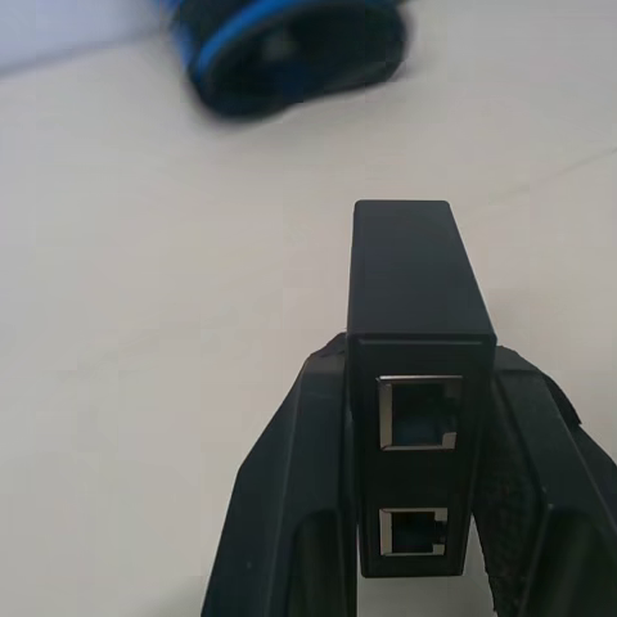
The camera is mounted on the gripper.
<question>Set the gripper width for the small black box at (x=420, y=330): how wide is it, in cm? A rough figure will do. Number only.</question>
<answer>2</answer>
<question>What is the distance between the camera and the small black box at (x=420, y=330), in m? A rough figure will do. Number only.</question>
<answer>0.07</answer>
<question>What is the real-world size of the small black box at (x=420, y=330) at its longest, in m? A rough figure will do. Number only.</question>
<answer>0.07</answer>
